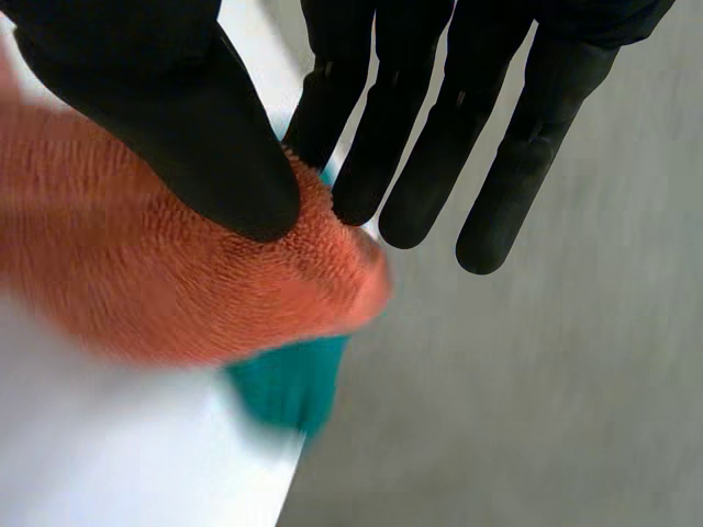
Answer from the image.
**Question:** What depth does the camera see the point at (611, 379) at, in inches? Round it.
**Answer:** about 27 in

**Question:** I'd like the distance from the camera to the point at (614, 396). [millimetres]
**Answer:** about 706 mm

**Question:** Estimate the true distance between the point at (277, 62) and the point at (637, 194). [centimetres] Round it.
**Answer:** about 49 cm

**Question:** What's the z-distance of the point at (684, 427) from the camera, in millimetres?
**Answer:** about 704 mm

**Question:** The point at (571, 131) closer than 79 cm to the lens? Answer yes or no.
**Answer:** yes

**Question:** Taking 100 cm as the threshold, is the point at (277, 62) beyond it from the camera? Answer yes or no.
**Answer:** no

